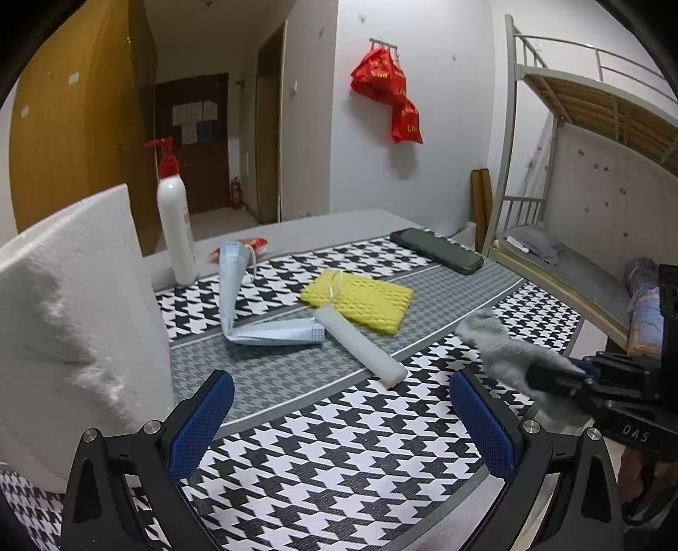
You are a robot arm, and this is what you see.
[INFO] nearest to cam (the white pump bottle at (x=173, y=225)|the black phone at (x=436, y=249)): The white pump bottle.
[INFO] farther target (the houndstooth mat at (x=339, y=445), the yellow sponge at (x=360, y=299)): The yellow sponge.
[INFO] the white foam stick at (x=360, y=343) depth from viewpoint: 0.227 meters.
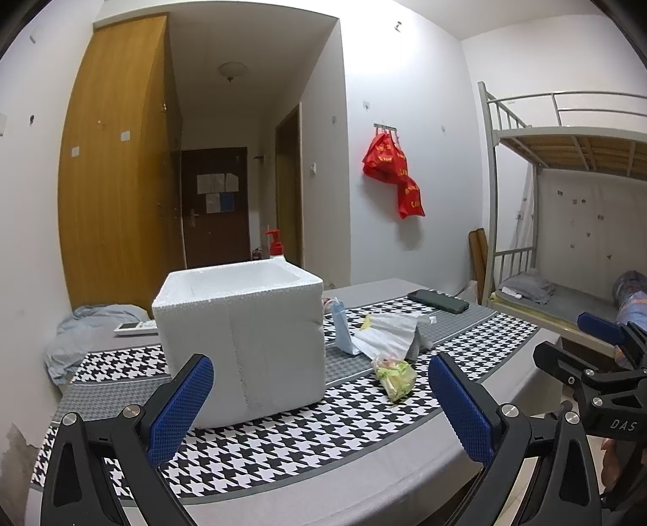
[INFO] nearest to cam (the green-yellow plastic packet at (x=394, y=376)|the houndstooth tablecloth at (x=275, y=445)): The houndstooth tablecloth.
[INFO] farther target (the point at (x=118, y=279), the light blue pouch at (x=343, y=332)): The point at (x=118, y=279).
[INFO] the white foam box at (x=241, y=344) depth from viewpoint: 0.241 meters.
